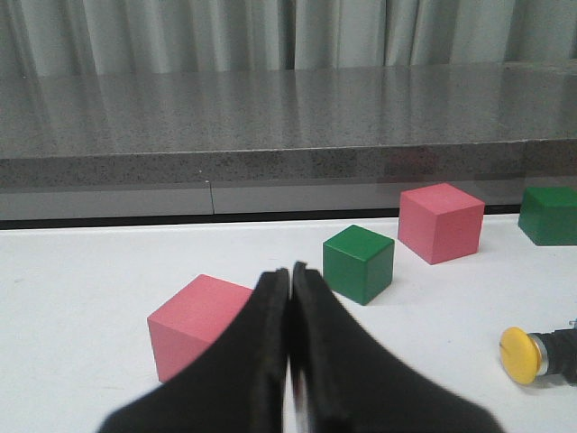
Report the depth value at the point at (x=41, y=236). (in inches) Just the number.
21.5

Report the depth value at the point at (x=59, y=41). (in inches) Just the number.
43.0

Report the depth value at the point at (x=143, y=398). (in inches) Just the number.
2.5

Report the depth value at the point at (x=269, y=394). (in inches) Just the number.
2.7

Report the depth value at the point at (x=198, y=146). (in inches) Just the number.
21.3

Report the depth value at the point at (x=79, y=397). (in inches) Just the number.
12.8

